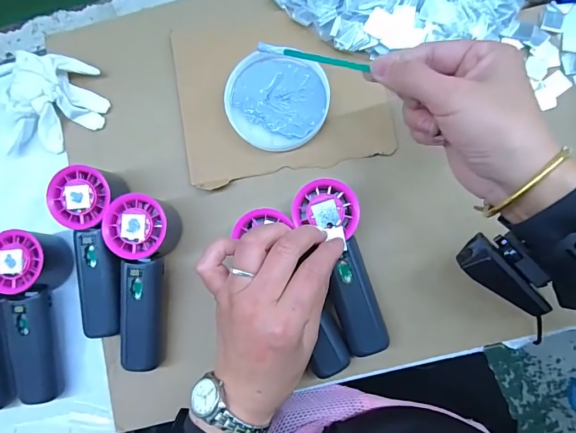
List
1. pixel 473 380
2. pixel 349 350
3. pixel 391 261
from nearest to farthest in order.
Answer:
pixel 349 350, pixel 391 261, pixel 473 380

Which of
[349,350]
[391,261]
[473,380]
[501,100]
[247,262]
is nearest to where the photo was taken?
[501,100]

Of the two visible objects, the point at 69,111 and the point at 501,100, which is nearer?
the point at 501,100

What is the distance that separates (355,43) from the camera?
385 millimetres

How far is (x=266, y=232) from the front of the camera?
28.6cm

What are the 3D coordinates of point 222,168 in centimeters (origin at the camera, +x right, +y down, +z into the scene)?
(-6.5, -4.8, 39.3)

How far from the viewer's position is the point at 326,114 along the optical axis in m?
0.386

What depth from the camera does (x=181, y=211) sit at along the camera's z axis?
392 millimetres

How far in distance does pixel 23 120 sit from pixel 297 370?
14.28 inches

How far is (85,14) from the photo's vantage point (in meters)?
0.433

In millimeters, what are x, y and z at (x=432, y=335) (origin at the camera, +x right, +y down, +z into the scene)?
(136, 111, 370)

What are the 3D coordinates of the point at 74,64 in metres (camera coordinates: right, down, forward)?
(-0.217, -0.155, 0.401)

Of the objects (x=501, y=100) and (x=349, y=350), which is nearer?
(x=501, y=100)

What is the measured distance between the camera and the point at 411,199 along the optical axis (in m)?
0.385

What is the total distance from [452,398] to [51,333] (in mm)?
465

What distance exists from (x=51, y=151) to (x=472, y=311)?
1.462 feet

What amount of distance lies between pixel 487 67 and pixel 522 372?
3.403 ft

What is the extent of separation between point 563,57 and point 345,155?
233 millimetres

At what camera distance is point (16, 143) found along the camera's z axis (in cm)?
40.8

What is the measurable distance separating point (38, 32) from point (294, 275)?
39.9 centimetres

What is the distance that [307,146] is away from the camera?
394mm

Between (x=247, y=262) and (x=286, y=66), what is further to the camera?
(x=286, y=66)

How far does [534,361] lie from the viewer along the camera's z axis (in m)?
1.032
